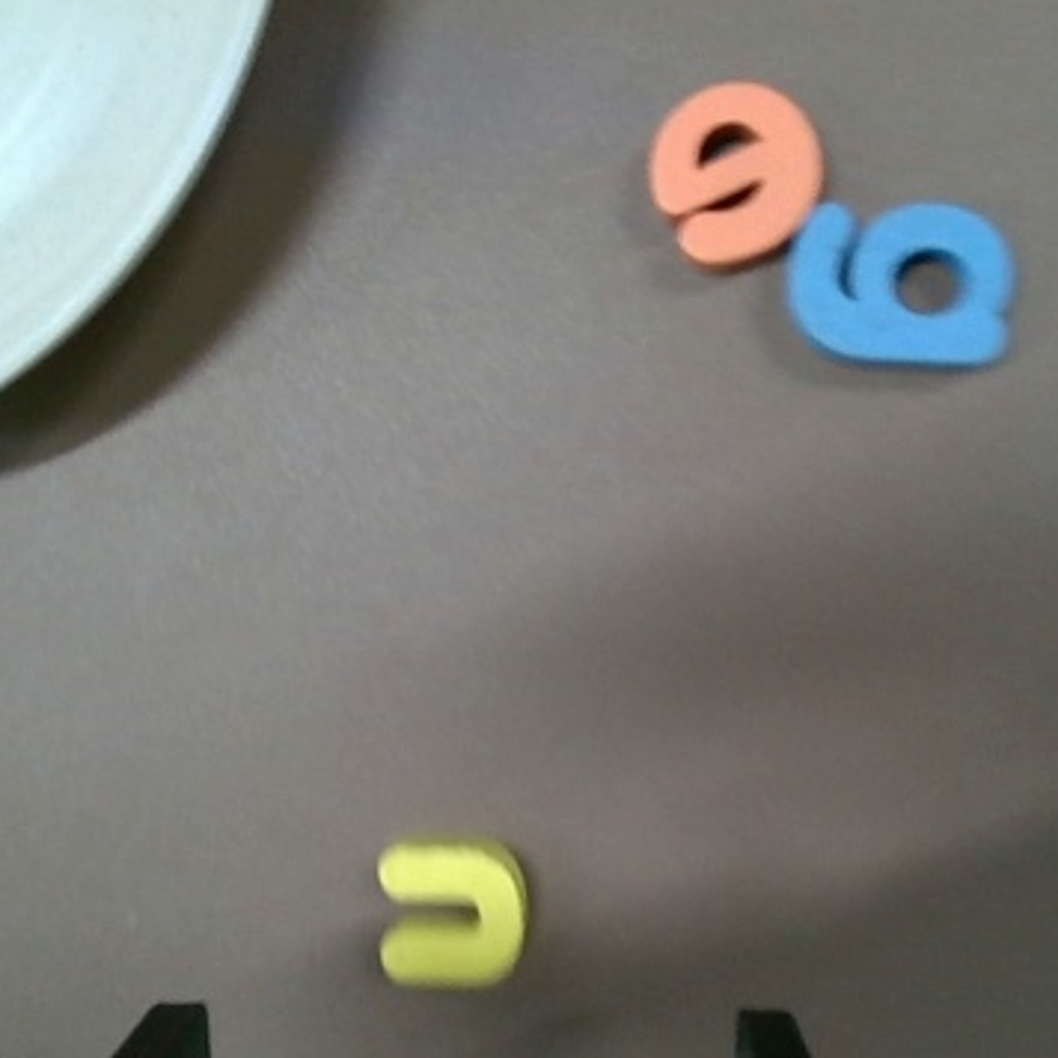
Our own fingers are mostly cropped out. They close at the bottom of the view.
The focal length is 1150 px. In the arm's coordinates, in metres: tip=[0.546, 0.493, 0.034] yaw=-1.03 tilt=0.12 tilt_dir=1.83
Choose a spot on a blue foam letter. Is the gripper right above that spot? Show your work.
Blue foam letter: pixel (907, 283)
Going straight down, the gripper lands at: (511, 978)
Offset right in the picture ≈ 0.063 m
Offset up in the picture ≈ 0.114 m
Picture right, in the arm's axes = (cos(yaw), sin(yaw)) = (cos(-1.03), sin(-1.03)) = (0.515, -0.857)
Picture up, in the arm's axes = (-sin(yaw), cos(yaw)) = (0.857, 0.515)
Move = offset right · picture right + offset up · picture up = 0.063 · (0.515, -0.857) + 0.114 · (0.857, 0.515) = (0.130, 0.005) m
New position = tip + move = (0.546, 0.493) + (0.130, 0.005) = (0.676, 0.498) m
Length of the move = √(0.130² + 0.005²) = 0.130 m
Lined up (within 0.02 m)? 0.130 ≥ 0.02, so no
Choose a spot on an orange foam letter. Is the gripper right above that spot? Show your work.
Orange foam letter: pixel (738, 173)
Going straight down, the gripper lands at: (511, 978)
Offset right in the picture ≈ 0.037 m
Offset up in the picture ≈ 0.129 m
Picture right, in the arm's axes = (cos(yaw), sin(yaw)) = (cos(-1.03), sin(-1.03)) = (0.515, -0.857)
Picture up, in the arm's axes = (-sin(yaw), cos(yaw)) = (0.857, 0.515)
Move = offset right · picture right + offset up · picture up = 0.037 · (0.515, -0.857) + 0.129 · (0.857, 0.515) = (0.130, 0.035) m
New position = tip + move = (0.546, 0.493) + (0.130, 0.035) = (0.676, 0.528) m
Length of the move = √(0.130² + 0.035²) = 0.135 m
Lined up (within 0.02 m)? 0.135 ≥ 0.02, so no
